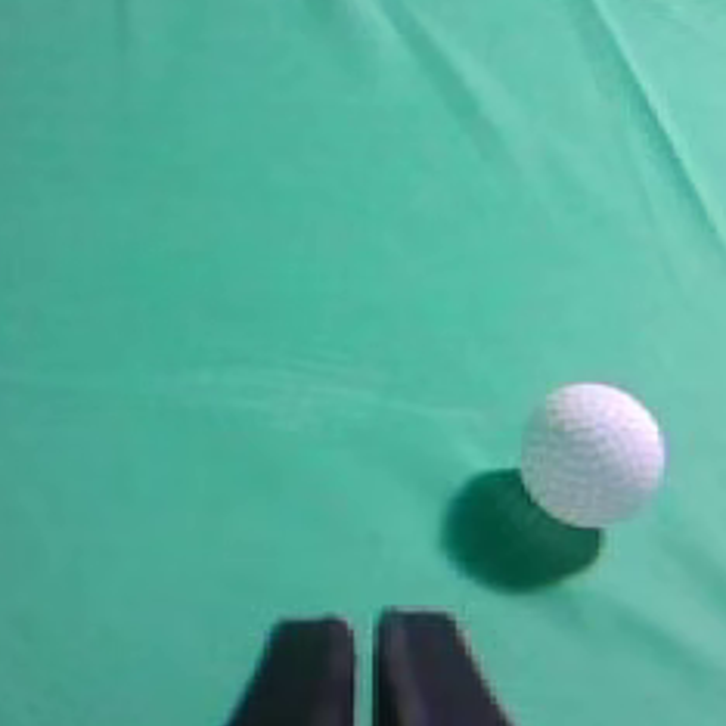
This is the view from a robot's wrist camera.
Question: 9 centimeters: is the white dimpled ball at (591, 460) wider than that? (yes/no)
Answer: No

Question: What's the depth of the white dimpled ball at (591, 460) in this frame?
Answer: 40.6 centimeters

